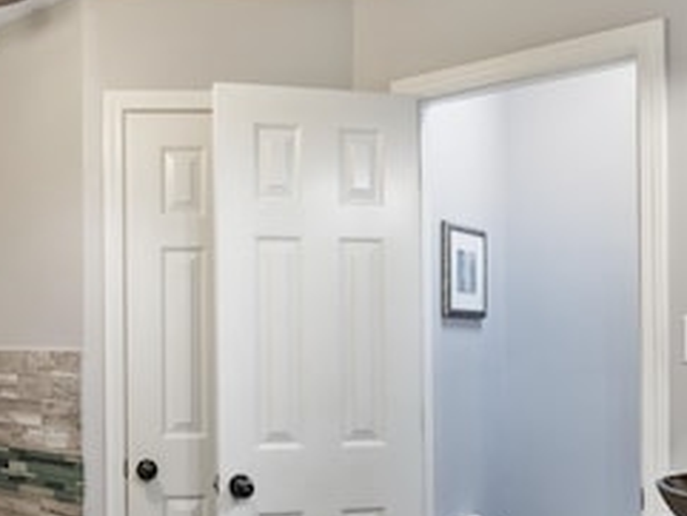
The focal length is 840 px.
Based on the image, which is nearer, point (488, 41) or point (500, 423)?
point (488, 41)

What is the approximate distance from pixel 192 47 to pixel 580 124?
1.79m

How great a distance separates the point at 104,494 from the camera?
2.58 metres

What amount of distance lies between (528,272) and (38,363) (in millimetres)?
2149

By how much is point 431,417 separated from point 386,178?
2.55 ft

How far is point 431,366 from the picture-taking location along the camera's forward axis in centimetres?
282

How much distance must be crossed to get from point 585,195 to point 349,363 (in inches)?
64.5

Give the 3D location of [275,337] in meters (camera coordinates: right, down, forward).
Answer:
(-0.21, 0.24, 2.52)

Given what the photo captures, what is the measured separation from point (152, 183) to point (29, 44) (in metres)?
0.71

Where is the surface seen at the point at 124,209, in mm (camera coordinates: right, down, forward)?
(-716, -155, 2671)

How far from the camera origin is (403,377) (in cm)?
265

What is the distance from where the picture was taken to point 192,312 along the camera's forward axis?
2.69 m

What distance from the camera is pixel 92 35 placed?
8.91 ft

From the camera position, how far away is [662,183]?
2.29 metres

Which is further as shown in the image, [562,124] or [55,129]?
[562,124]

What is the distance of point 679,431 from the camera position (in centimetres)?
221

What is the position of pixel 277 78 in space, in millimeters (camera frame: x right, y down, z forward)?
(-232, -576, 2821)

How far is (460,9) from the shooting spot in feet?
8.79

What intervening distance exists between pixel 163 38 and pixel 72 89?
34 cm

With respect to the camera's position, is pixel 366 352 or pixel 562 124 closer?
pixel 366 352

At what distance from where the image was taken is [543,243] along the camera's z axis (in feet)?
12.6
